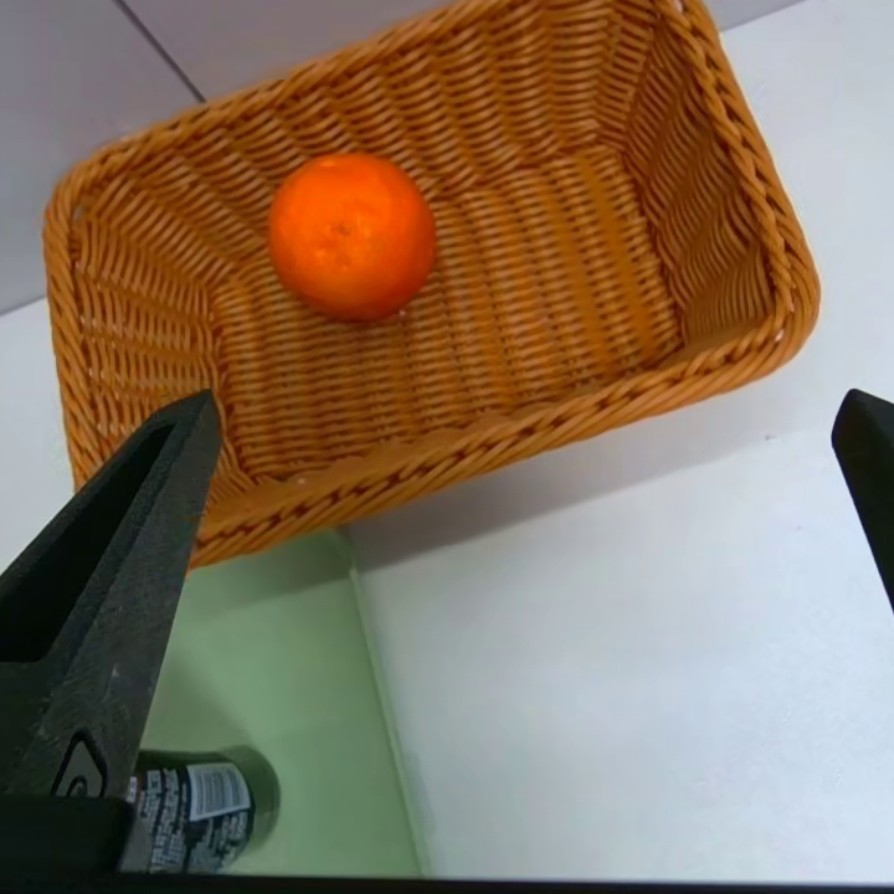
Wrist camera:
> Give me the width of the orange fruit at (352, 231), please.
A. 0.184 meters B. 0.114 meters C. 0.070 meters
C
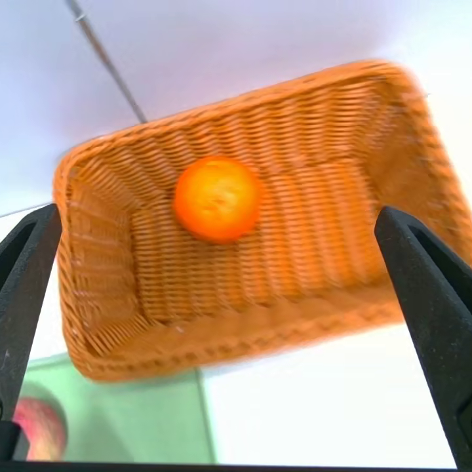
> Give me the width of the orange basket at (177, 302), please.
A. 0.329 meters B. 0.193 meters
B
